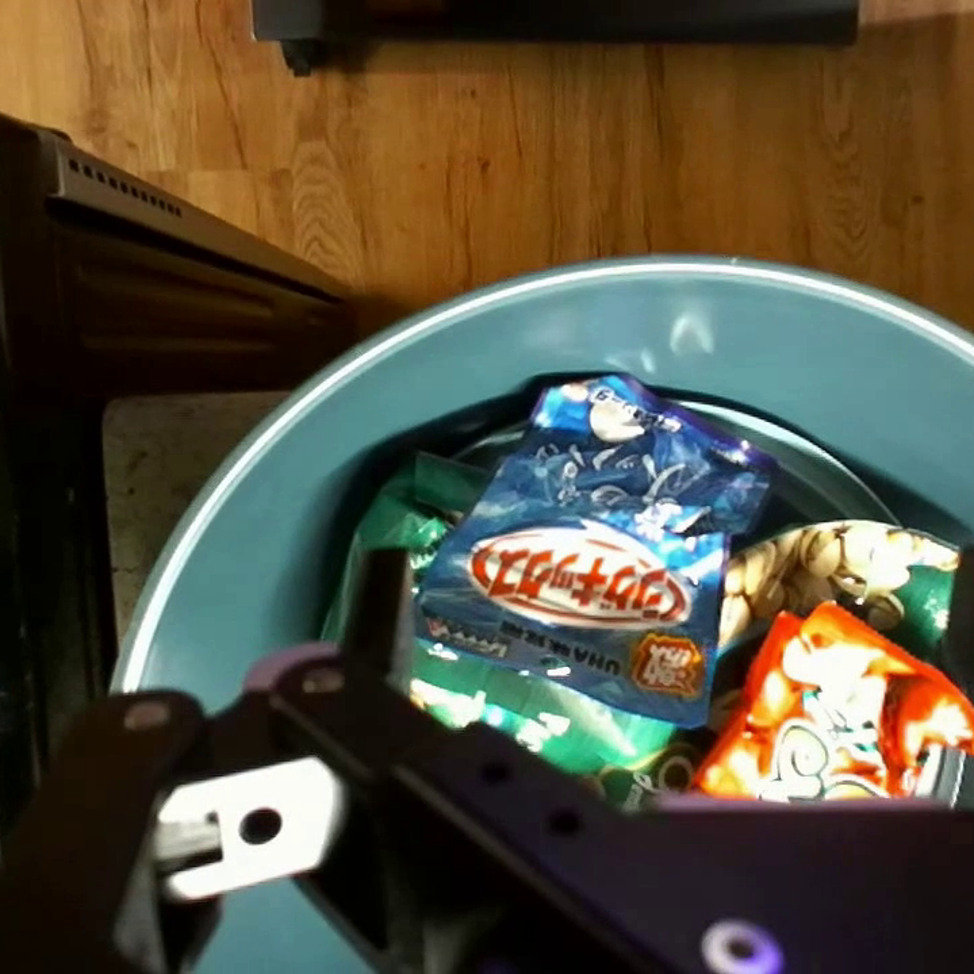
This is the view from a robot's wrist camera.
Q: Suppose a light puff of air blows the blue packet at pixel [571, 586] slightly toward the camera's right. Do the blue packet at pixel [571, 586] and the nut-printed packet at pixel [854, 719] end up further apart or closer together?
A: closer together
Q: Facing the camera, which way do I nudge the blue packet at pixel [571, 586] so it gets nearer the nut-printed packet at pixel [854, 719], my left or right?
A: left
